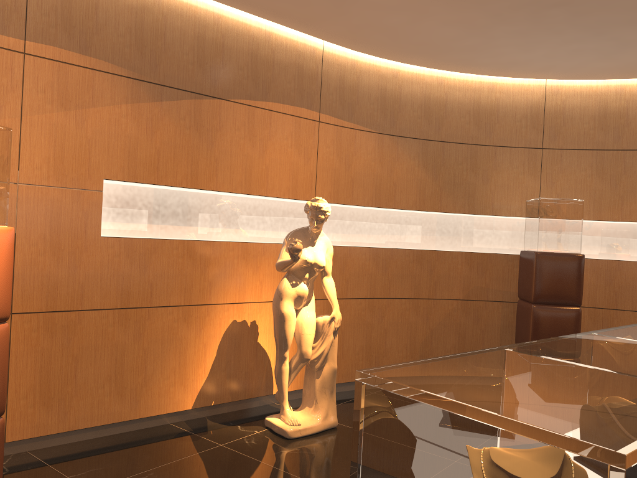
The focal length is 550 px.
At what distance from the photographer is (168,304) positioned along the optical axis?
4232 millimetres

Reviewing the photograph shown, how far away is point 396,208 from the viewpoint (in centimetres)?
567

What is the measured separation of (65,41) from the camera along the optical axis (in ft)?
12.1

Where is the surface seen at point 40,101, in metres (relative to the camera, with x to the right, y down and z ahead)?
(-1.81, -0.89, 3.59)

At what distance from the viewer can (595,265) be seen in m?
5.82

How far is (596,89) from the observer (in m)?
5.83

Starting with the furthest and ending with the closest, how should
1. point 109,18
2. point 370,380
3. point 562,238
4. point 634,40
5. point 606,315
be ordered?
1. point 606,315
2. point 562,238
3. point 634,40
4. point 109,18
5. point 370,380

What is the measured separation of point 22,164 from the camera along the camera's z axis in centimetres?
354

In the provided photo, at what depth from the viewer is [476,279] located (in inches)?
233

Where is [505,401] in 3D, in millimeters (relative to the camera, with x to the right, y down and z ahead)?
(377, 328, 1114)

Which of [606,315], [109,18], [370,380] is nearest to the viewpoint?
[370,380]

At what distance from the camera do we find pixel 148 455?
3704 millimetres

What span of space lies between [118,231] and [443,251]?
335cm

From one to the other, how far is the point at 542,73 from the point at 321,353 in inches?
144

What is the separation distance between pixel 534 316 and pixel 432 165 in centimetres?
183

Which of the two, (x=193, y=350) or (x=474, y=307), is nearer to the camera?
(x=193, y=350)

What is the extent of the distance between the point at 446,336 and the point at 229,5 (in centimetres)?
385

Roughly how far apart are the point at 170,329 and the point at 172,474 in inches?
44.9

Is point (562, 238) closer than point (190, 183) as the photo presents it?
No

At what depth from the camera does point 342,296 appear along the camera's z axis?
539cm

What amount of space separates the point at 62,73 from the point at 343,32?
233 centimetres

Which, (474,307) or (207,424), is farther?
(474,307)

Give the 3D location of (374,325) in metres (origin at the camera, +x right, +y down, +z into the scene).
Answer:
(0.56, 0.88, 5.59)
